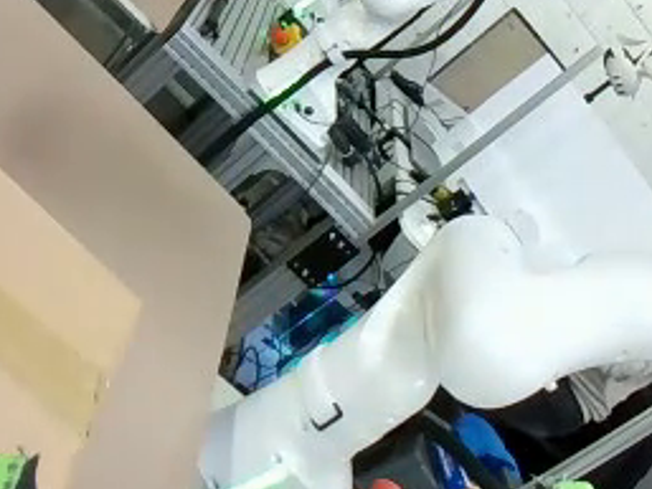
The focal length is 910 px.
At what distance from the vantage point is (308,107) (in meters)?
2.200

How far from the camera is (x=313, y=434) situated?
762 mm

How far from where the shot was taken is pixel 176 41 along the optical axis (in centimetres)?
199.1

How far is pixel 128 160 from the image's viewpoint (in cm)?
103.3

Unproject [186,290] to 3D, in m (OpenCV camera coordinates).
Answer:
(-0.142, 0.046, 0.923)

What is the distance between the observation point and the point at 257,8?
106.87 inches

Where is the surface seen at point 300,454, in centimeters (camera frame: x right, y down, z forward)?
(-2.0, 17.8, 76.1)

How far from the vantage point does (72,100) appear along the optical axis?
40.97 inches

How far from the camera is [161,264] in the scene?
3.020 feet

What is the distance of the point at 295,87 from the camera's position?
6.869 ft

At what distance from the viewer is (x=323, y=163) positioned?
6.977 feet
